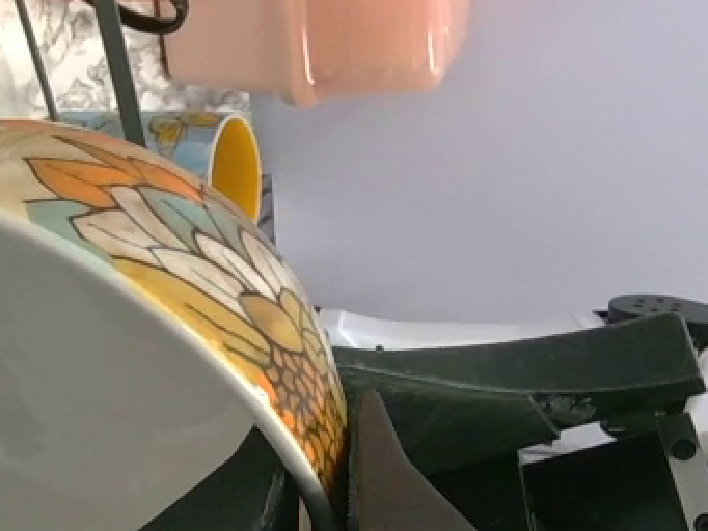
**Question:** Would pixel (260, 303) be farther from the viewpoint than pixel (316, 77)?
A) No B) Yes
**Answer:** A

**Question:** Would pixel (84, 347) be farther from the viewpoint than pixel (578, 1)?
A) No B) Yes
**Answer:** A

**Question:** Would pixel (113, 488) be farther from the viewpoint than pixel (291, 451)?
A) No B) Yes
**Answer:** B

